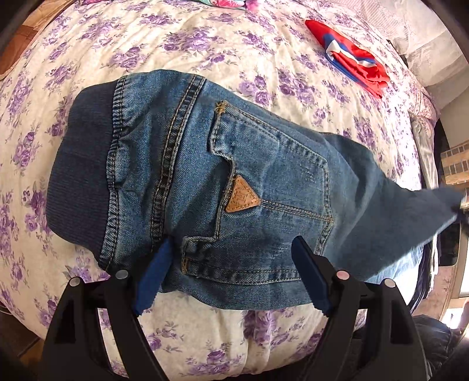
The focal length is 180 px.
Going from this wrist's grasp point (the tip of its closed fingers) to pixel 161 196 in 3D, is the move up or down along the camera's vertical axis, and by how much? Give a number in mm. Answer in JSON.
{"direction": "up", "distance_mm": 32}

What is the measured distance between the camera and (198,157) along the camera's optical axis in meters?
0.100

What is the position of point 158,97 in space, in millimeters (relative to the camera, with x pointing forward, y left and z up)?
(95, 47, 61)

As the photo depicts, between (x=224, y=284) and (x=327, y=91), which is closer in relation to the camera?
(x=224, y=284)

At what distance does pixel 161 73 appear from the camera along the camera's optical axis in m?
0.095

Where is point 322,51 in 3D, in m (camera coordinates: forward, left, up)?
(0.248, -0.183, 0.289)

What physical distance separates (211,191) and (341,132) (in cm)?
22.1

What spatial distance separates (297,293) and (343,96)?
0.308m

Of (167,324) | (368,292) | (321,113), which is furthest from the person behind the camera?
(321,113)

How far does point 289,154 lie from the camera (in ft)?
0.406

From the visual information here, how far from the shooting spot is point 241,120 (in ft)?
0.366

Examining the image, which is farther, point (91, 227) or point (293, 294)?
point (293, 294)

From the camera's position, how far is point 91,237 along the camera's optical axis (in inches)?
3.15

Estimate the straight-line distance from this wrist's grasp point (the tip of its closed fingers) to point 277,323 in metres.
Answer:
0.104

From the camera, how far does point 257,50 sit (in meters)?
0.183

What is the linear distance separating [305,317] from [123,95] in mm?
255

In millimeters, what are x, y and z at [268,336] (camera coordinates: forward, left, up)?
(131, -35, -139)

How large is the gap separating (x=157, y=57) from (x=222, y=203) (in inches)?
6.74

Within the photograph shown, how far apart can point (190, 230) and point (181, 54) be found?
0.182 metres

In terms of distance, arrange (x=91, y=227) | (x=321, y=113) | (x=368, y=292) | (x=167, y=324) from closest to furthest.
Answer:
(x=368, y=292) < (x=91, y=227) < (x=167, y=324) < (x=321, y=113)

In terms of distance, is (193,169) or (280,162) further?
(280,162)

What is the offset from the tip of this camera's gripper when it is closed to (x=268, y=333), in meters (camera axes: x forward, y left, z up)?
(0.001, -0.034, -0.101)

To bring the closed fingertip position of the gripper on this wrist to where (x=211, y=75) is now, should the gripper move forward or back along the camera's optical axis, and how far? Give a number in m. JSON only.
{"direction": "forward", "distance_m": 0.023}

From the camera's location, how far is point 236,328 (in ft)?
0.408

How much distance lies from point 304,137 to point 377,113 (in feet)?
1.081

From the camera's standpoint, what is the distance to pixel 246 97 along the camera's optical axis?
0.532 feet

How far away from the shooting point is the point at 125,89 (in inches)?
3.32
